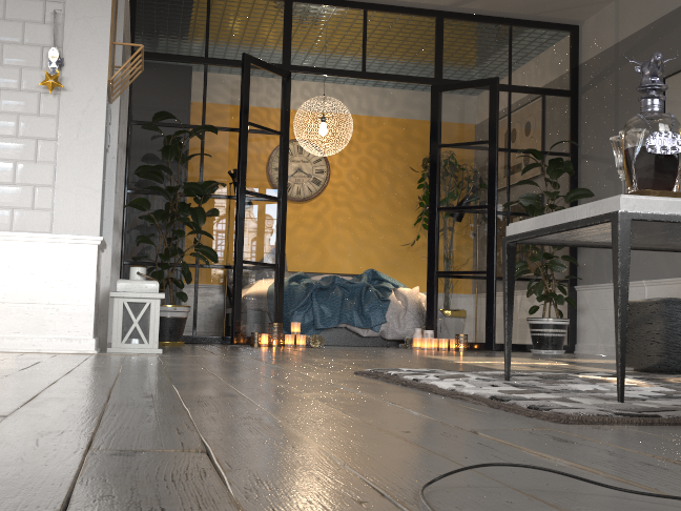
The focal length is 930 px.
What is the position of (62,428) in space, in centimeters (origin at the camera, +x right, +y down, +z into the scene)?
(-44, 27, 147)

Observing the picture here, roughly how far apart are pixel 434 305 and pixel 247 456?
684 centimetres

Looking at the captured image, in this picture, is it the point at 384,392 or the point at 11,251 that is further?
the point at 11,251

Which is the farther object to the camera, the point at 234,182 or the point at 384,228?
the point at 384,228

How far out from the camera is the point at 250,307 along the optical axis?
291 inches

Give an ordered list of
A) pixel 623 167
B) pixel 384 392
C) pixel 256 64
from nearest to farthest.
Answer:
pixel 384 392 → pixel 623 167 → pixel 256 64

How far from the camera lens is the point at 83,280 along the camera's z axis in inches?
187

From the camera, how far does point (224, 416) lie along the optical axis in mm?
1743

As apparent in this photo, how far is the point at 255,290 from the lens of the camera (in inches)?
294

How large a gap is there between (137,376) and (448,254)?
5315 millimetres

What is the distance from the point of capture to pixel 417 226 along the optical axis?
1083cm

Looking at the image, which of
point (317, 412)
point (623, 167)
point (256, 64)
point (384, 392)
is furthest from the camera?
point (256, 64)

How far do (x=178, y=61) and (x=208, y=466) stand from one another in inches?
272

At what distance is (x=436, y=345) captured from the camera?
775cm

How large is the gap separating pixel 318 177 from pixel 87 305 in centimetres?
605

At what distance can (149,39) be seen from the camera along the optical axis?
25.2 feet

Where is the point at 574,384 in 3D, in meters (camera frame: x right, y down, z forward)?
(0.68, 0.38, 2.72)

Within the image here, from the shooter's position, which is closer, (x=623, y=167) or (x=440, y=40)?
(x=623, y=167)

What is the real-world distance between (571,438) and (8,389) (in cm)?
139

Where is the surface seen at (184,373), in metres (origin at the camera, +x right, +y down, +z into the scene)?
(-0.53, 0.40, 3.20)

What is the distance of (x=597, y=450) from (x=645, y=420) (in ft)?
1.49

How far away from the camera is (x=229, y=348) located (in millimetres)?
6512

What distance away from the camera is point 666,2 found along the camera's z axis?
23.1 feet
